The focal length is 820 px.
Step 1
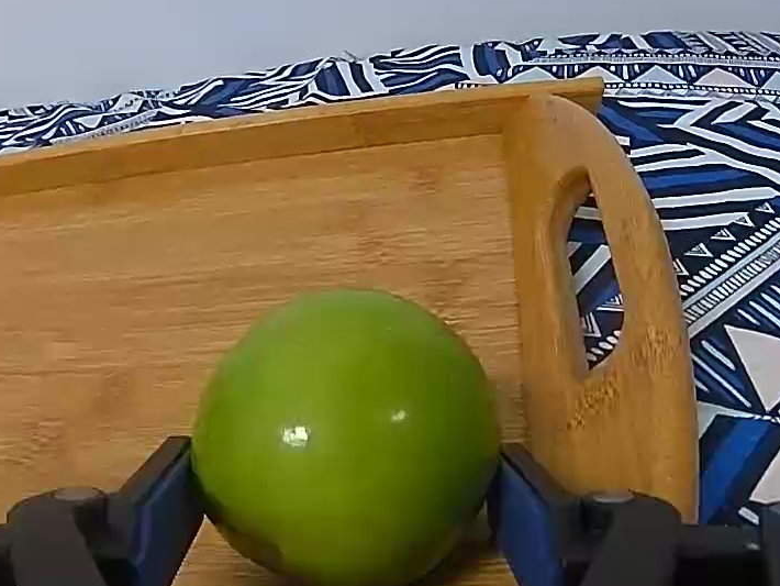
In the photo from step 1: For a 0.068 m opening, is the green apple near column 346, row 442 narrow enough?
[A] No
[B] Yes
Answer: B
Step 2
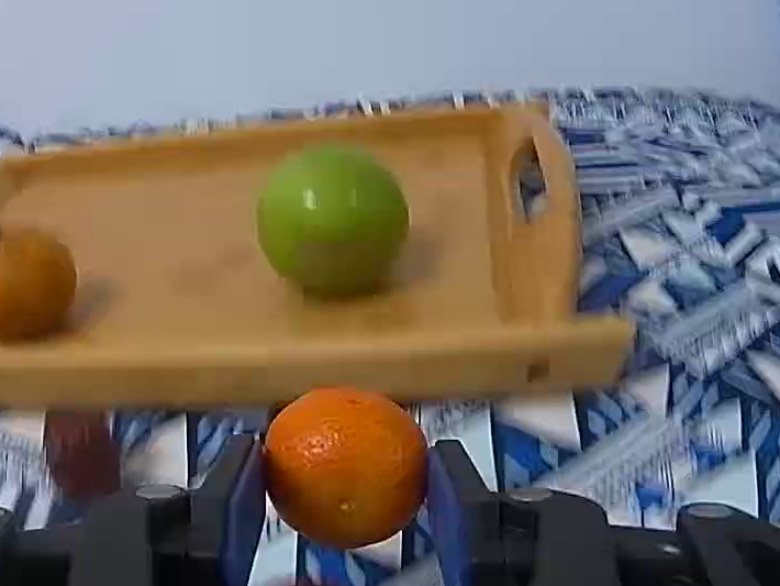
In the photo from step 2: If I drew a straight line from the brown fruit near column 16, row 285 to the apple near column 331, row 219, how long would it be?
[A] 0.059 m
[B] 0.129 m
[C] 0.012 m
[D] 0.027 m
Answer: B
